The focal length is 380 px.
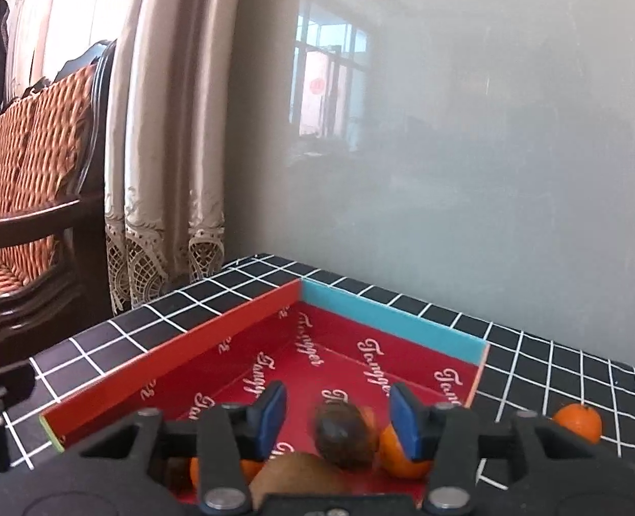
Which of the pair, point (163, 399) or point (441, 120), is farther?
point (441, 120)

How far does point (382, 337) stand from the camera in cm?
30.1

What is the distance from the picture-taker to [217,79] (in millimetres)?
518

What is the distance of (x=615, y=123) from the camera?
31.6 cm

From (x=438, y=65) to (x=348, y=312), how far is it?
33.3 centimetres

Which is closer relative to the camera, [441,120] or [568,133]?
[568,133]

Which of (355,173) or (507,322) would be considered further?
(355,173)

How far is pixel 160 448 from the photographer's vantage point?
0.073 metres

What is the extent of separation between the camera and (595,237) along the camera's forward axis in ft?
1.173

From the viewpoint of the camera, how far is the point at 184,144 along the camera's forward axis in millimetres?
560

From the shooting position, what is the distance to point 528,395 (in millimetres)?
284

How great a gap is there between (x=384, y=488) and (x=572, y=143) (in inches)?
15.99

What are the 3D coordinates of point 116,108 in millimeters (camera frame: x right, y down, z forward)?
(-315, -241, 504)

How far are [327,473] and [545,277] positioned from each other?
0.375 m

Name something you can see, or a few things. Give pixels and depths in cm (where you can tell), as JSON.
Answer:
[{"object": "kiwi", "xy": [296, 478], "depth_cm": 14.7}, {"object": "dark brown round fruit", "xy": [344, 435]}, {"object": "checked tablecloth", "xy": [603, 387], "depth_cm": 29.0}, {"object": "red box", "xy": [169, 355], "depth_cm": 21.9}]

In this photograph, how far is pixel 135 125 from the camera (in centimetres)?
49.7

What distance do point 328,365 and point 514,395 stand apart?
0.168m

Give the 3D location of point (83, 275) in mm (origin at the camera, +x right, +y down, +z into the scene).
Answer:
(-447, 21, 629)
